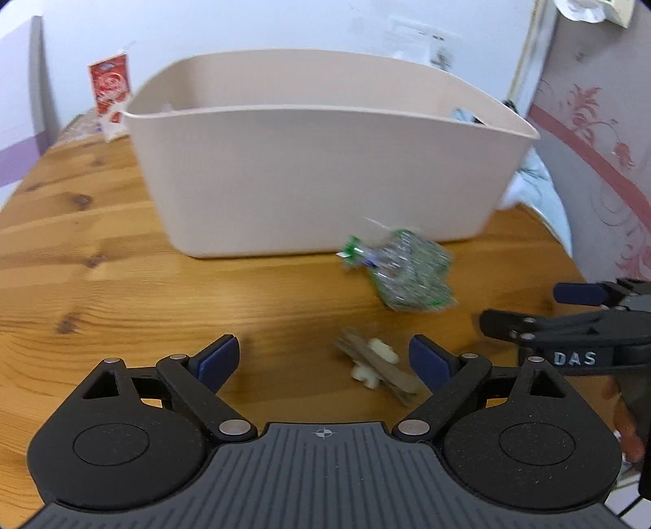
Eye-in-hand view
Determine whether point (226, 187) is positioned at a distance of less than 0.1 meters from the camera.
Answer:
nope
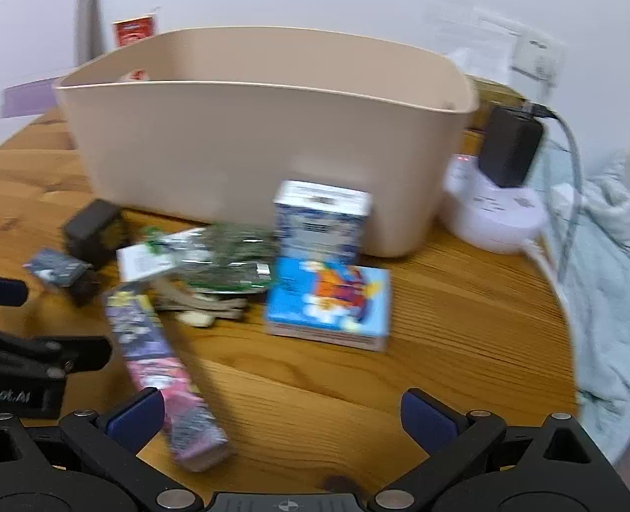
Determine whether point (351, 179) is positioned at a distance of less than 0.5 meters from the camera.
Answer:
yep
